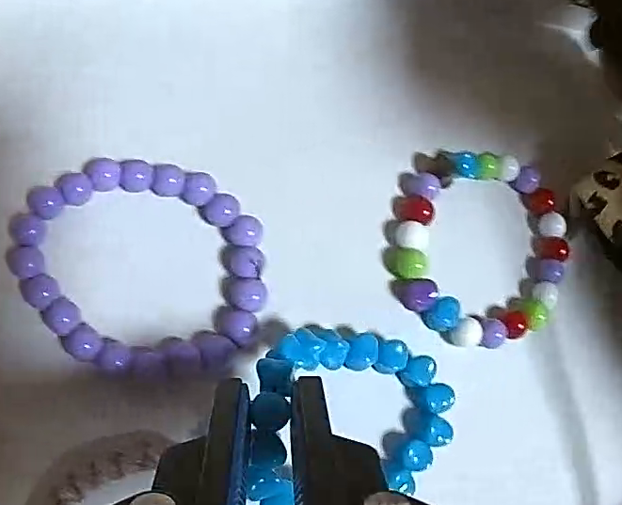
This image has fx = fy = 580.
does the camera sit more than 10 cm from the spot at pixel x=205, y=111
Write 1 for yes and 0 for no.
1
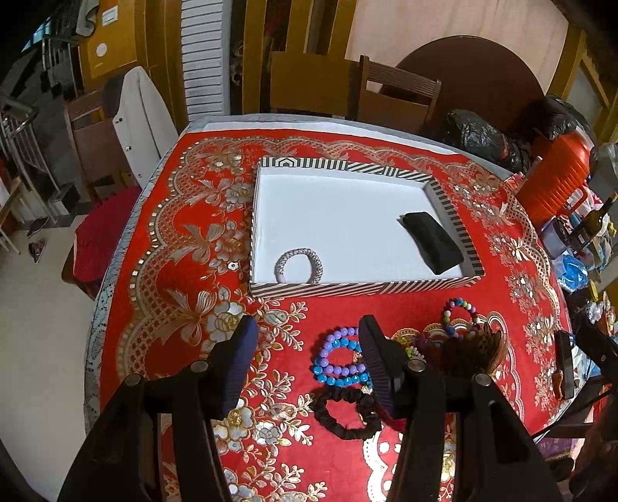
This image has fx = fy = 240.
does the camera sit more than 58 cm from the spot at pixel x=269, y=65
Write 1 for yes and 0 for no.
1
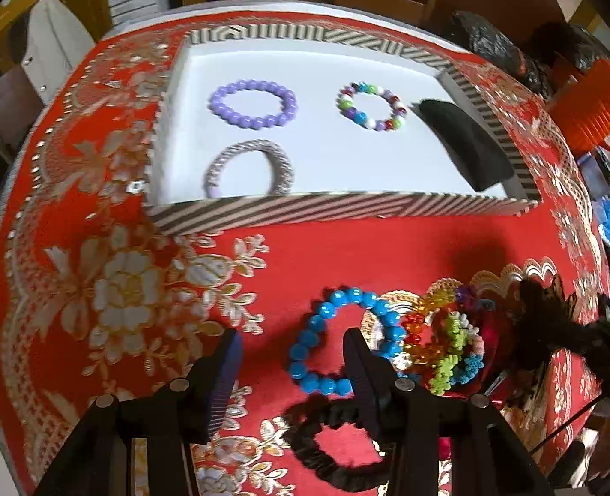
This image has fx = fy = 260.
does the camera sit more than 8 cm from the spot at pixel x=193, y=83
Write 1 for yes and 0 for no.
1
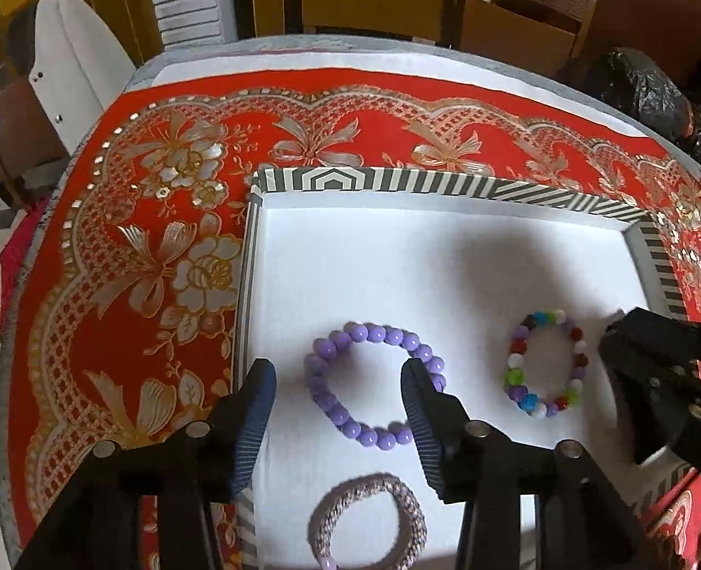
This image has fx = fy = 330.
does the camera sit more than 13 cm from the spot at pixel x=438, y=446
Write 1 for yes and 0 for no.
0
